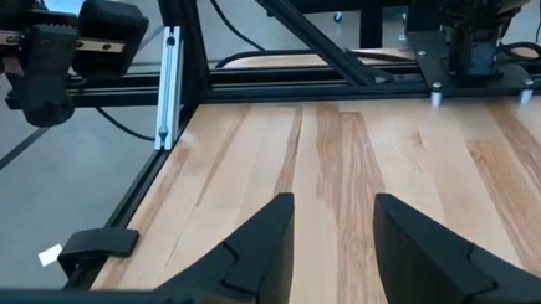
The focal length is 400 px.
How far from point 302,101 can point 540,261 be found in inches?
12.61

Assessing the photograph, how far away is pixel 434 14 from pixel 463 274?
851mm

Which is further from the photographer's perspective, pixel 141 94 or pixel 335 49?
pixel 141 94

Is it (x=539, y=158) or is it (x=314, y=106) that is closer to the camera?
(x=539, y=158)

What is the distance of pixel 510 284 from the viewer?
5.9 centimetres

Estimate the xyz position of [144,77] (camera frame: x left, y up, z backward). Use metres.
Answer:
(0.176, 0.105, -0.580)

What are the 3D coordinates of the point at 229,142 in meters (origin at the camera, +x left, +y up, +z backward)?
(0.045, 0.011, -0.461)

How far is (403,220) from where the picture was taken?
8.6 centimetres

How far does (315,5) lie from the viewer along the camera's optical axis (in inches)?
32.04

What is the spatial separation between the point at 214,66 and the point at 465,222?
0.439m

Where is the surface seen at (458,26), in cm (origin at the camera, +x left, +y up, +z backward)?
(-22.0, 14.7, -45.8)

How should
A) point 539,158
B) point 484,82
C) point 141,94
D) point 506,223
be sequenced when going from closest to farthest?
point 506,223, point 539,158, point 484,82, point 141,94

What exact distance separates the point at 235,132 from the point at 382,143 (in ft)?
0.551

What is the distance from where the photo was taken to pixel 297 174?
15.67 inches

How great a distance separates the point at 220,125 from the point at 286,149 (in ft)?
0.327

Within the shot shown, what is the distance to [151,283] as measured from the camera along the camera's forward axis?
0.307 meters

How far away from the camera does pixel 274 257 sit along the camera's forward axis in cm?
7.1

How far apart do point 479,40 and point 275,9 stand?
0.239 metres

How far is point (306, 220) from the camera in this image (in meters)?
0.344

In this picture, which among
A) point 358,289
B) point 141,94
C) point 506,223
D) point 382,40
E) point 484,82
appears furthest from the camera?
point 382,40

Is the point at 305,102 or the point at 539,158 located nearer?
the point at 539,158

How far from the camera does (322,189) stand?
1.227ft

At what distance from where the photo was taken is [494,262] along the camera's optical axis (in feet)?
0.218
